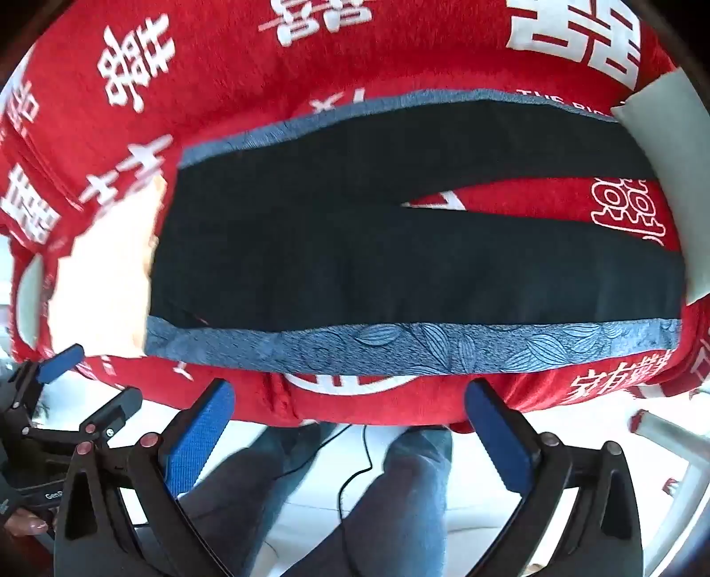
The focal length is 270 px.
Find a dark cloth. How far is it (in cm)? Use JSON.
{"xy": [363, 265], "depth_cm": 23.2}
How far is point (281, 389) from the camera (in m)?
0.287
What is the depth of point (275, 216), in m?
0.291
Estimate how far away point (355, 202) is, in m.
0.261
